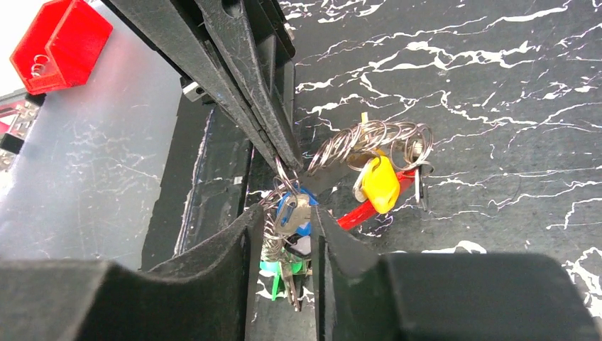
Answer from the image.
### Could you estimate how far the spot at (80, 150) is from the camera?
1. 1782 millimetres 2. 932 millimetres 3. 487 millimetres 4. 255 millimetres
3.

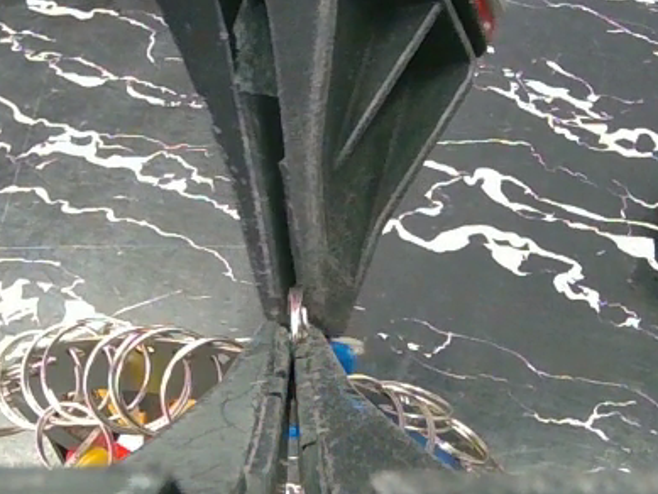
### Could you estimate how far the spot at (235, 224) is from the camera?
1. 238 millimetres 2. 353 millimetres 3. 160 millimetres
2.

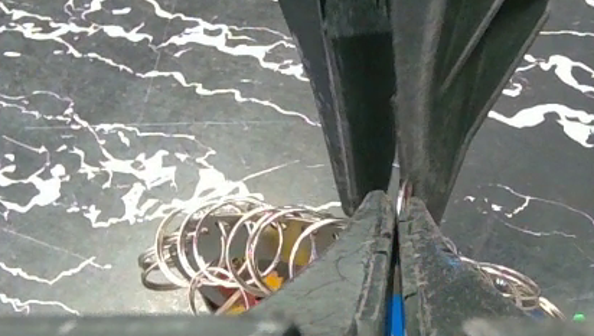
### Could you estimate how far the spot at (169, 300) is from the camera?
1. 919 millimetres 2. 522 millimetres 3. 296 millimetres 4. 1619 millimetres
3.

